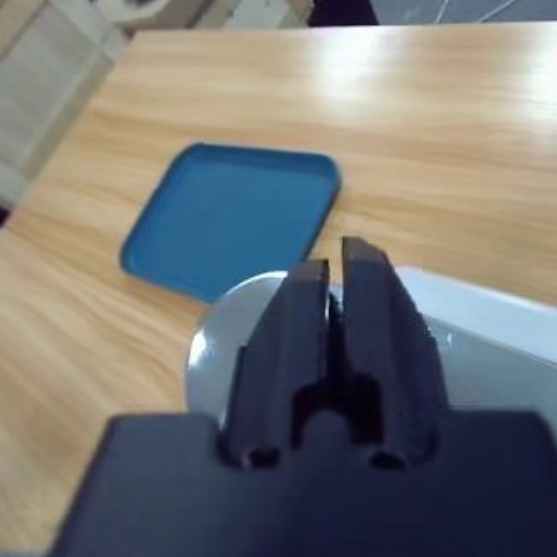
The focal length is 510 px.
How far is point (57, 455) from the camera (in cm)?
45.7
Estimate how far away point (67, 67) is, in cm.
92.7
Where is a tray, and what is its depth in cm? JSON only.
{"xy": [232, 215], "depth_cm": 46.1}
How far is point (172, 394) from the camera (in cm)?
41.8
